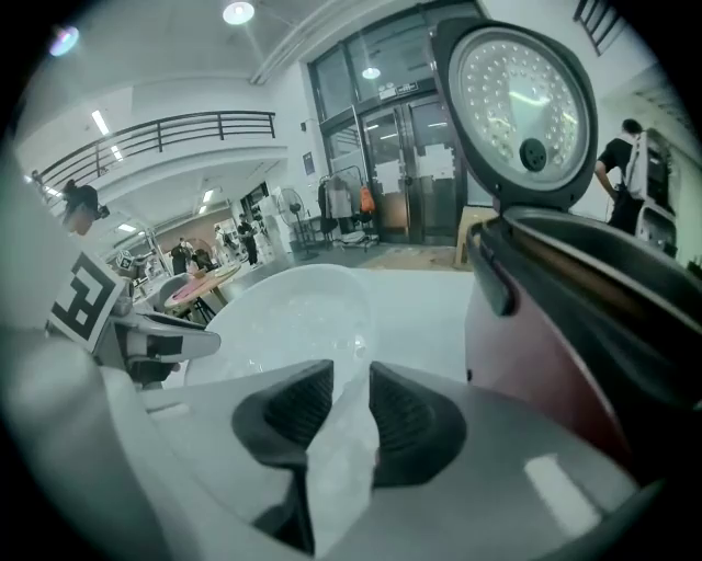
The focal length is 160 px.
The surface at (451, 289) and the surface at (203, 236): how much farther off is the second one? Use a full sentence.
In this image, the surface at (203, 236) is behind the surface at (451, 289) by roughly 4.16 m.

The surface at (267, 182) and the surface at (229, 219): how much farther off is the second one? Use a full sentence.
In this image, the surface at (229, 219) is behind the surface at (267, 182) by roughly 1.09 m.

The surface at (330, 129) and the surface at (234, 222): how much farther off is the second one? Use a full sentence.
In this image, the surface at (234, 222) is behind the surface at (330, 129) by roughly 2.77 m.

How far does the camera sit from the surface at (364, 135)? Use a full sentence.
The surface at (364, 135) has a depth from the camera of 2.42 m.

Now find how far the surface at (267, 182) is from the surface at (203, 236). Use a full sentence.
The actual distance between the surface at (203, 236) and the surface at (267, 182) is close to 3.02 m.

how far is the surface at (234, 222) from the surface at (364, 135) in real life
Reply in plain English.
Straight-line distance, the surface at (364, 135) to the surface at (234, 222): 5.69 m.

